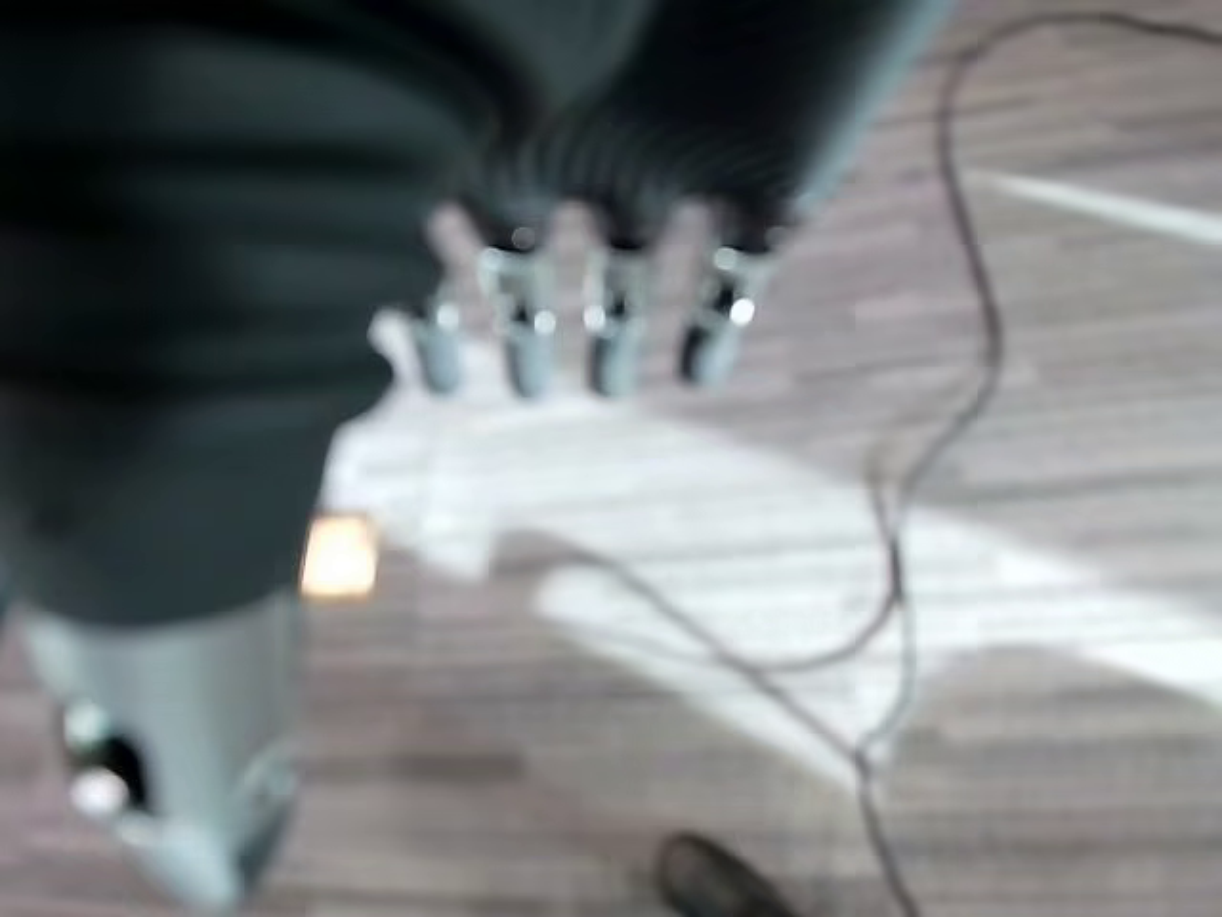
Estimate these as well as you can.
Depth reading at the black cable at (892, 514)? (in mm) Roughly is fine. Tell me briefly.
I'd say 482 mm.
